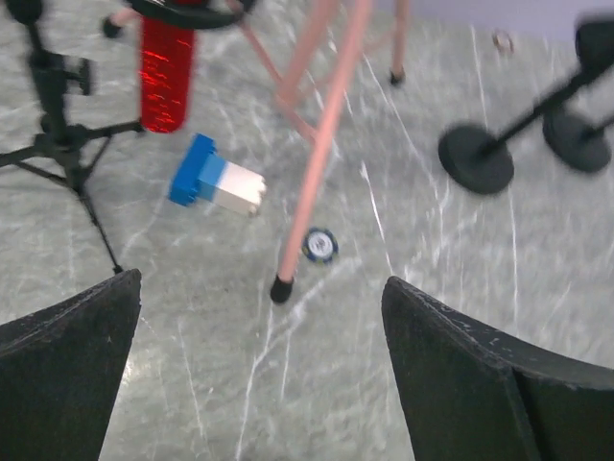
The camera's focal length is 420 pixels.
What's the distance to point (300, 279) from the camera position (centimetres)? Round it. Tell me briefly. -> In this image, the depth of point (300, 279) is roughly 41 centimetres.
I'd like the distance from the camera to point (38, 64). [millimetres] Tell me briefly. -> The z-distance from the camera to point (38, 64) is 222 millimetres.
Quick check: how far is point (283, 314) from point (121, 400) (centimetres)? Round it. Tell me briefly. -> Point (121, 400) lies at a distance from point (283, 314) of about 16 centimetres.
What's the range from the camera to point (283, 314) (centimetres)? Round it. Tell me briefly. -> Point (283, 314) has a depth from the camera of 39 centimetres.
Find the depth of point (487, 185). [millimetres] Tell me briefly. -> Seen from the camera, point (487, 185) lies at a depth of 540 millimetres.
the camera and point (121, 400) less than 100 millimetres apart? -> No
